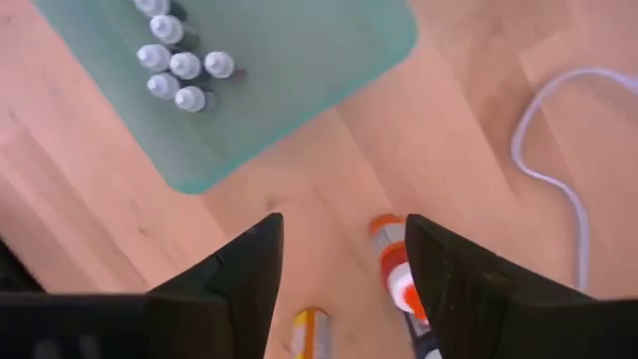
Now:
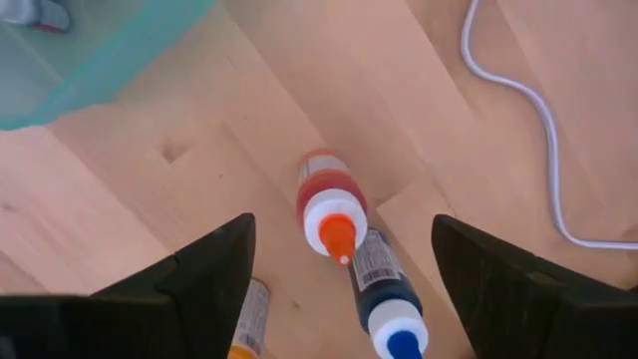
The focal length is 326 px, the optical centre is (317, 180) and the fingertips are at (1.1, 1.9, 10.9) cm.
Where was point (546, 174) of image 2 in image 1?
[575, 251]
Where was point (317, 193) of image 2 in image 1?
[401, 265]
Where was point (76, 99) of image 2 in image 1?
[218, 165]
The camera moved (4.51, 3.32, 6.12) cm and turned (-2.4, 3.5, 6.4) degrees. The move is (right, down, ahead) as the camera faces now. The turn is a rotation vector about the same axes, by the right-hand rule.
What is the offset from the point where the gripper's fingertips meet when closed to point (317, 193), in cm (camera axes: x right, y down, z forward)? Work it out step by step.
In image 1: (401, 265)
Lens distortion: small
Corrected for the turn = (401, 265) rotated by (2.4, -3.5, -6.4) degrees = (387, 241)
Disparity in x = 387 - 317 = 70 px
Pixels from centre = 387 - 317 = 70 px
Depth = (focal length · move right - pixels from centre · move ahead) / disparity = (326 · 4.51 - 70 · 6.12) / 70 = (1470.26 - 428.4) / 70 = 1041.86 / 70 = 14.9 cm
Right of the camera = (x - centre x) · depth / focal length = (317 - 317) · 14.9 / 326 = 0.0 cm
Down from the camera = (y - centre y) · depth / focal length = (193 - 180) · 14.9 / 326 = 0.6 cm
From the fingertips = (right, down, depth) - fingertips = (0.0, 0.6, 14.9) - (1.1, 1.9, 10.9) = (-1.1, -1.3, 4.0) cm
Is that point where the fingertips would close? no
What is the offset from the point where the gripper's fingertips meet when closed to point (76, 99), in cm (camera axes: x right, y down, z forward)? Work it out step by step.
In image 1: (218, 165)
Lens distortion: small
Corrected for the turn = (218, 165) rotated by (2.4, -3.5, -6.4) degrees = (194, 163)
Disparity in x = 194 - 76 = 118 px
Pixels from centre = 194 - 317 = -123 px
Depth = (focal length · move right - pixels from centre · move ahead) / disparity = (326 · 4.51 - (-123) · 6.12) / 118 = (1470.26 - (-752.76)) / 118 = 2223.02 / 118 = 18.8 cm
Right of the camera ≈ -14.1 cm
Down from the camera ≈ -4.7 cm
From the fingertips = (right, down, depth) - fingertips = (-14.1, -4.7, 18.8) - (1.1, 1.9, 10.9) = (-15.2, -6.6, 7.9) cm
Is that point where the fingertips would close? no
